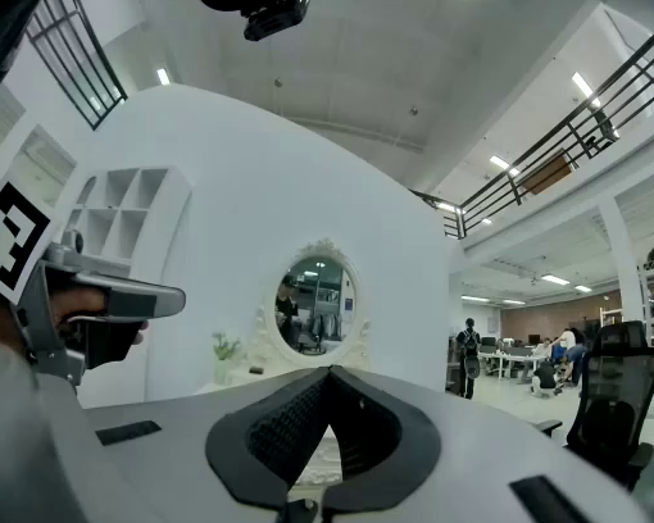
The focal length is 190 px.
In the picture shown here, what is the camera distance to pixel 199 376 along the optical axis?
83.5 cm

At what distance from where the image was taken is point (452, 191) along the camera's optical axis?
185.30 inches

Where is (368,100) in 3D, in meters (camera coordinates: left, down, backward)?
(-0.929, -3.643, -3.667)

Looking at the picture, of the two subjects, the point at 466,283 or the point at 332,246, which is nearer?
the point at 332,246

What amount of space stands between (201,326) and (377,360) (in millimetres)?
998

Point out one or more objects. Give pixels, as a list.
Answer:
- mirror [317,301]

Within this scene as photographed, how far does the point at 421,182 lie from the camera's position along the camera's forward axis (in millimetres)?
4973

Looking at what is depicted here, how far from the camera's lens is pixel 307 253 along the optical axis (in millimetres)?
1078

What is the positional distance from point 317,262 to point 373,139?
4.812m

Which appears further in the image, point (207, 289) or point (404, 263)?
point (404, 263)

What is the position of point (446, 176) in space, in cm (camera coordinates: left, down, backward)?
(-288.0, -209.5, -408.9)

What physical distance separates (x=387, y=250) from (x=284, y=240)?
0.635 metres

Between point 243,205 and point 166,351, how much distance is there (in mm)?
994

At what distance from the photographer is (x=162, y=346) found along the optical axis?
845 millimetres

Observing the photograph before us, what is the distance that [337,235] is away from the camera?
45.75 inches

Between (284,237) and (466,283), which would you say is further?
(466,283)

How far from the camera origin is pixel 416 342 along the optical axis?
3.410 feet

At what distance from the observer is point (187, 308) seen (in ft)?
3.097
